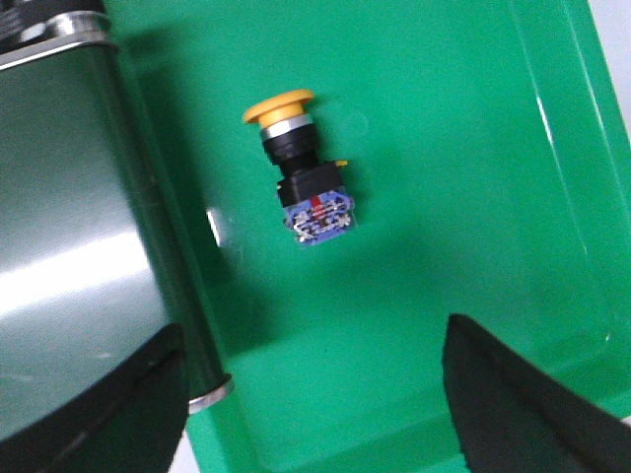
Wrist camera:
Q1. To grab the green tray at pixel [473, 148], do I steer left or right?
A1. right

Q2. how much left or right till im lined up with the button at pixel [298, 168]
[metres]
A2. 0.011 metres to the left

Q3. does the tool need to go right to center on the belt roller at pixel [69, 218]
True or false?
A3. false

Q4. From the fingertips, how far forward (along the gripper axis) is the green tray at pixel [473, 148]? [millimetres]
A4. 178 millimetres

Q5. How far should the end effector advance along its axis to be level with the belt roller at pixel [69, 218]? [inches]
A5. 3.4 inches

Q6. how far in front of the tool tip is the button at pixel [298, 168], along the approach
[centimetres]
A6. 14.0 centimetres

